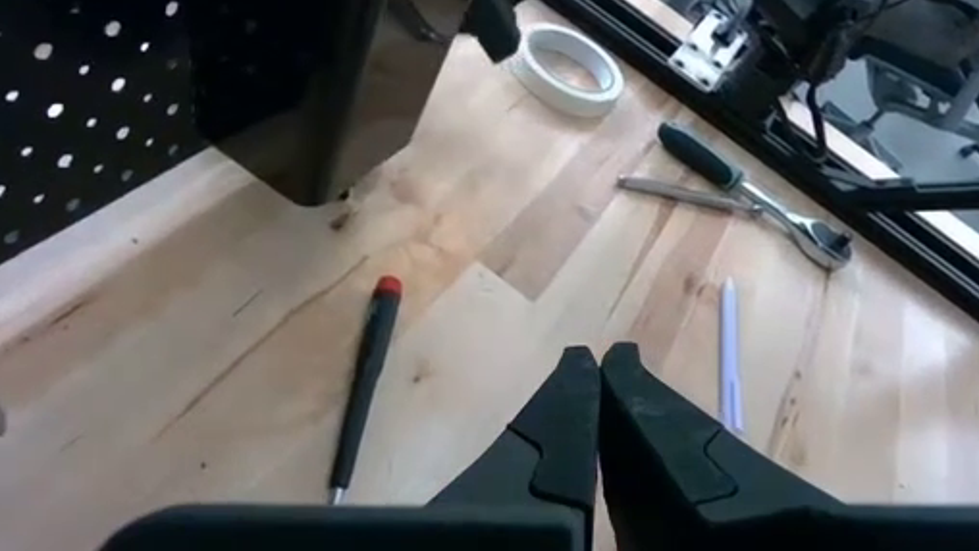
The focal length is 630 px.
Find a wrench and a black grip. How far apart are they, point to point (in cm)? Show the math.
Wrench: at (820, 239), depth: about 52.6 cm
Black grip: at (683, 143), depth: about 53.2 cm
Difference in the image plane: about 14.1 cm
Depth difference = 53.2 - 52.6 = 0.6 cm
Total distance = sqrt(difference in the image plane^2 + depth difference^2) = sqrt(14.1^2 + 0.6^2) = 14.1 cm
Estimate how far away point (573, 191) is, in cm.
45.6
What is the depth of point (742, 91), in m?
0.582
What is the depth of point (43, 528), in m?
0.218
